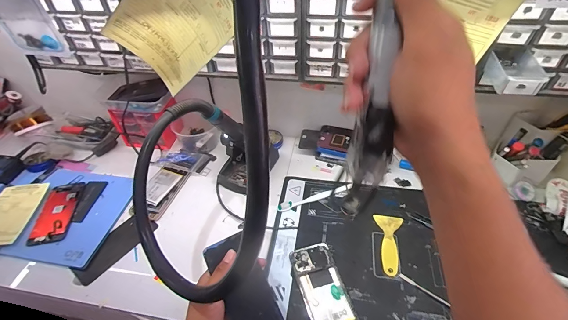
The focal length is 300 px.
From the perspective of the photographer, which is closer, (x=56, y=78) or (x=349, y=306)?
(x=349, y=306)

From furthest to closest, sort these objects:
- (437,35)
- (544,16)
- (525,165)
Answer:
(525,165)
(544,16)
(437,35)

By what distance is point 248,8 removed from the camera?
16.3 centimetres

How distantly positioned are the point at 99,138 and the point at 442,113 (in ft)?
2.76

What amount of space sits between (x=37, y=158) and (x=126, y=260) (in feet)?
1.35

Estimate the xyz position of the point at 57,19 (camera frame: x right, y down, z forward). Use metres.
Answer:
(-0.420, -0.260, 0.562)

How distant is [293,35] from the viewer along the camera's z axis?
50.7 centimetres

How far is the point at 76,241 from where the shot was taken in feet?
1.96

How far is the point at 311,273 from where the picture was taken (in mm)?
537

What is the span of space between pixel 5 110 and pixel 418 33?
1.06m

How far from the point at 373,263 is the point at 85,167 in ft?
2.32

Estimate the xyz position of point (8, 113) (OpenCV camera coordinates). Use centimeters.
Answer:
(-76.0, -12.8, 83.6)

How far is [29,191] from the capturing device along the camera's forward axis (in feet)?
2.24

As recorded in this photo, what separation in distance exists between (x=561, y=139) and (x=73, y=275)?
38.93 inches

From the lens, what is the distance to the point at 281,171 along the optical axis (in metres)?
0.72

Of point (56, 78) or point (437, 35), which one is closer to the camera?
point (437, 35)

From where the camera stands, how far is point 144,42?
348 mm

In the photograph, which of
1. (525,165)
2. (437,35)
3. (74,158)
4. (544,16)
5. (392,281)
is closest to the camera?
(437,35)

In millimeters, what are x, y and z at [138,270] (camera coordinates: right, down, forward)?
(-271, 207, 565)

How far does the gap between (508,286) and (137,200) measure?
0.39 metres

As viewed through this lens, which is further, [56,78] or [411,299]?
[56,78]

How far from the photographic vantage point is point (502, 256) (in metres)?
0.21

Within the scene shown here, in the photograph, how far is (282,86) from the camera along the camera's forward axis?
0.75 meters
